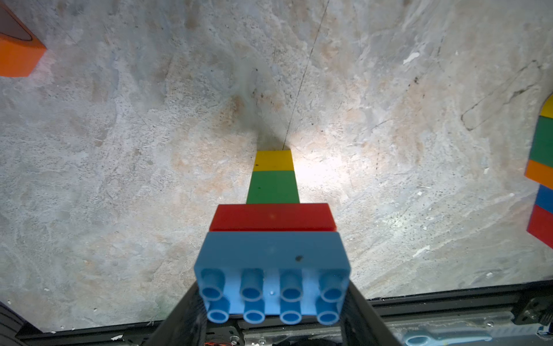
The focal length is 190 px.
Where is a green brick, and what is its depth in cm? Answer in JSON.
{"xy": [273, 186], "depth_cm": 13.1}
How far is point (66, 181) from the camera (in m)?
0.198
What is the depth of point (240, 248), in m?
0.084
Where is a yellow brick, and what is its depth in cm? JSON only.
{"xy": [269, 160], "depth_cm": 16.2}
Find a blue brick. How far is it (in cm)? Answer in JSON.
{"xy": [268, 273], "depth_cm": 7.7}
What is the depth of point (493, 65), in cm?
14.4
